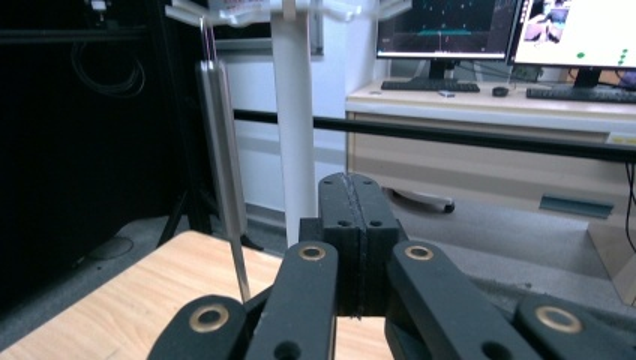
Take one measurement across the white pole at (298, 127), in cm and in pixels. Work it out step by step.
Real span ≈ 1.8 cm
Opposite edges: (279, 129), (312, 127)
Apparent span = √((312 − 279)² + (129 − 127)²) = 33 px
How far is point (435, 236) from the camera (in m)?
1.70
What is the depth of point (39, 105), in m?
1.18
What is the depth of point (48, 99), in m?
1.19
